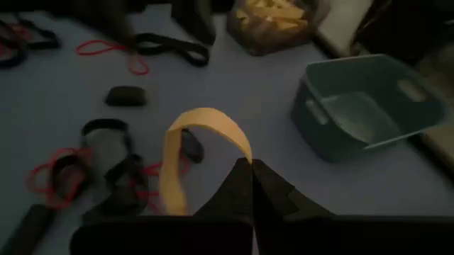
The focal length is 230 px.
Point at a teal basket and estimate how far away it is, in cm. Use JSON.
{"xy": [366, 105], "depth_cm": 42.6}
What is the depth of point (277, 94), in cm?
40.9
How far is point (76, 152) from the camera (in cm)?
28.1
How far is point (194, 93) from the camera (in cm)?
37.8
